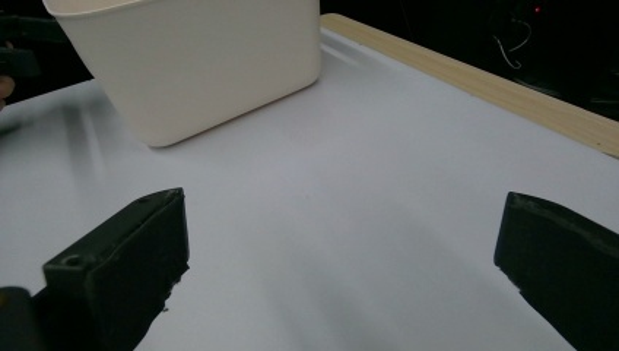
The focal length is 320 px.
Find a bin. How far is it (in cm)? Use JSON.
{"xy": [197, 65], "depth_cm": 31.0}
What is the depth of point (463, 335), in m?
0.199
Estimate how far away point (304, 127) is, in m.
0.361
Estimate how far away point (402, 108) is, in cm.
37.0
